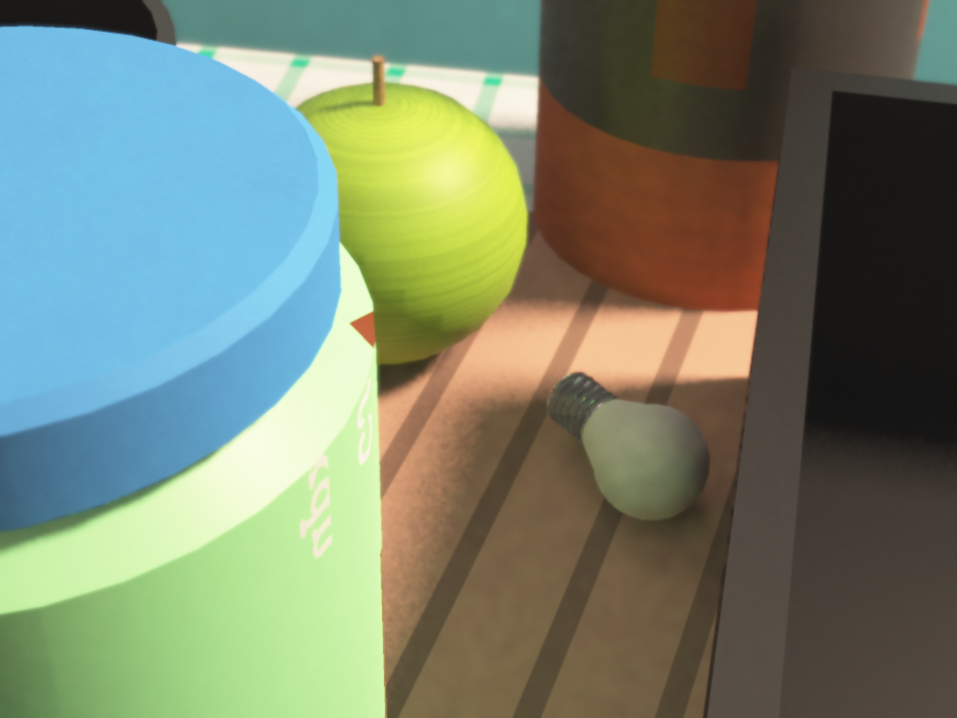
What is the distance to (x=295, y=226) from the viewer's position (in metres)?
0.170

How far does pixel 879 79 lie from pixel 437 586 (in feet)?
0.418

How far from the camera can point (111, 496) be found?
0.509ft

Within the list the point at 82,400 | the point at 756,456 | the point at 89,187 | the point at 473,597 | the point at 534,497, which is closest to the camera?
the point at 82,400

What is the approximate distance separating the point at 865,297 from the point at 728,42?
0.060 metres

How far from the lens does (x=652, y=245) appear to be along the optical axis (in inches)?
14.75

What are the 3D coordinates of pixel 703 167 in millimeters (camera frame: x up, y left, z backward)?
(42, -49, -359)

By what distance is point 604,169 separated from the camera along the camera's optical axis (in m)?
0.371

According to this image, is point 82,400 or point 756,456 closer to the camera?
point 82,400

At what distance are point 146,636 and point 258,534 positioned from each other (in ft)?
0.049

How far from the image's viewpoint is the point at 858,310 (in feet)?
1.103

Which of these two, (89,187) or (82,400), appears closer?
(82,400)

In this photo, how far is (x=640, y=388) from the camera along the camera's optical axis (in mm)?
357

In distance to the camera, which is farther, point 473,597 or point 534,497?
point 534,497

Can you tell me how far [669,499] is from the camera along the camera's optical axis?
0.312m

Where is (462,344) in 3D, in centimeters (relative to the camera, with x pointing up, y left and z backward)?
(0.3, 0.4, -36.9)

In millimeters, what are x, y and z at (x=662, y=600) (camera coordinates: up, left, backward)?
(-45, -34, -306)

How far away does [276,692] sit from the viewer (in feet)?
0.594

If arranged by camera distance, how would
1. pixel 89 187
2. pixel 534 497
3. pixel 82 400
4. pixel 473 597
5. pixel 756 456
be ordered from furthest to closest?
pixel 534 497, pixel 473 597, pixel 756 456, pixel 89 187, pixel 82 400

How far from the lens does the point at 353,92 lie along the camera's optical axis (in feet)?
1.130

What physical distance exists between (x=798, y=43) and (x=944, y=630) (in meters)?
0.124

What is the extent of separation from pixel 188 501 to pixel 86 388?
1.8 centimetres

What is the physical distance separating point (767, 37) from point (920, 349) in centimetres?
7.2
